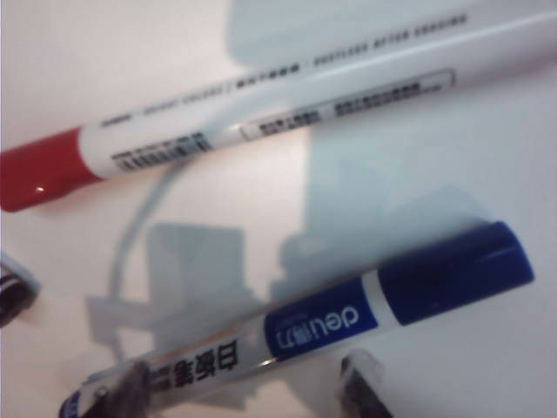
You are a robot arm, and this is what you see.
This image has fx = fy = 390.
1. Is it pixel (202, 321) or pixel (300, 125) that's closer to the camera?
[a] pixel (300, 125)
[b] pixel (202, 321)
a
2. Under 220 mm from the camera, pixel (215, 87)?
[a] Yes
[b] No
a
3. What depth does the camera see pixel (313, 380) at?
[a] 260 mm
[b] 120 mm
b
